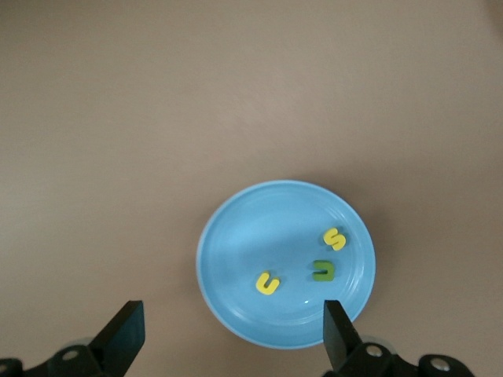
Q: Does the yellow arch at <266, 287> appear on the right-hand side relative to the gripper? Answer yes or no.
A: yes
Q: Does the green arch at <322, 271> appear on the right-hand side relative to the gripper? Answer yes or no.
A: yes
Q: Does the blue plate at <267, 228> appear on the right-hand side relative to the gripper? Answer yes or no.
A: yes
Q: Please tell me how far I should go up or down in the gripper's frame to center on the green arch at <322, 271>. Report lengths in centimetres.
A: 4.7 centimetres down
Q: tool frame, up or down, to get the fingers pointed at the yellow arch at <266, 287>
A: down
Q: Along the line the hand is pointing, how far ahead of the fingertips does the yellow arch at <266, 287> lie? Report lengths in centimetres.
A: 18.9 centimetres
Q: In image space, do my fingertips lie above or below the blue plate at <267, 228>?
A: below
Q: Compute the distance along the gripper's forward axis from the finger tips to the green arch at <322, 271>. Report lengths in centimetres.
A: 18.8 centimetres
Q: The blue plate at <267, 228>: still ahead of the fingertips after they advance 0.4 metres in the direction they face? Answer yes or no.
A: no
